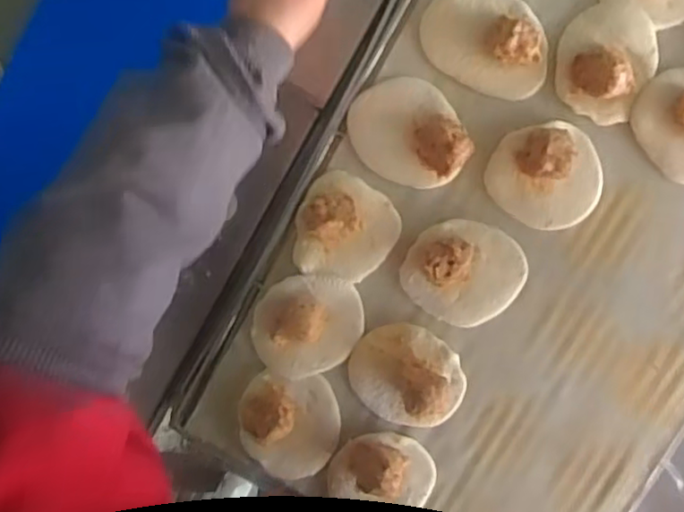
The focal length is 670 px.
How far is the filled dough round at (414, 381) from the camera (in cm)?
57.1
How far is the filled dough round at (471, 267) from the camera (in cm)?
56.5
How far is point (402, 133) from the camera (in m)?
0.535
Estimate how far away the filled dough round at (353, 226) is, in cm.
56.3
